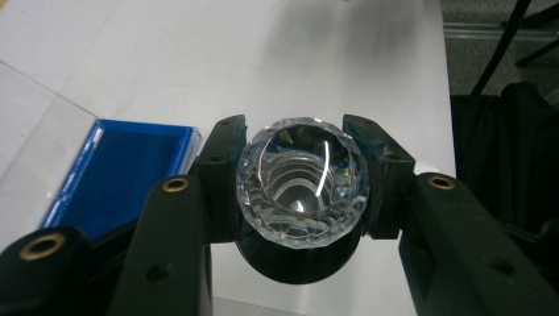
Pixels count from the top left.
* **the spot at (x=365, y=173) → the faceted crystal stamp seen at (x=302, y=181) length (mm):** 21
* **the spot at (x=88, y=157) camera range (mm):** 213
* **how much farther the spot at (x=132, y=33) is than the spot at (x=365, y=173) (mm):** 207
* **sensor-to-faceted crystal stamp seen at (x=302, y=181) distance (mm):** 99
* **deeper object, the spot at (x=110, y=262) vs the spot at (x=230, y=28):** spot at (x=230, y=28)
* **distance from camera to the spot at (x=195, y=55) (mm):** 271
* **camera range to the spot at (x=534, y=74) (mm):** 865
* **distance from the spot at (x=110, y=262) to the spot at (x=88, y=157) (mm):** 180
